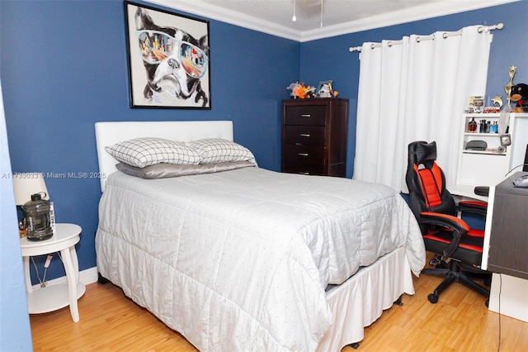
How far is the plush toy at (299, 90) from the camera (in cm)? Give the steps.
Endpoints: (286, 88), (315, 88)
Physical size ≈ 36.5 cm
Size in pixels = 315 − 286 = 29 px
Focal length ≈ 330 px
Distance = focal length × physical size ÷ size in pixels = 330 × 36.5 ÷ 29 = 415.3 cm
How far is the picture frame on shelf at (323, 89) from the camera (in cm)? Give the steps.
Endpoints: (315, 91), (333, 91)
Physical size ≈ 22.5 cm
Size in pixels = 333 − 315 = 18 px
Distance = focal length × physical size ÷ size in pixels = 330 × 22.5 ÷ 18 = 412.5 cm
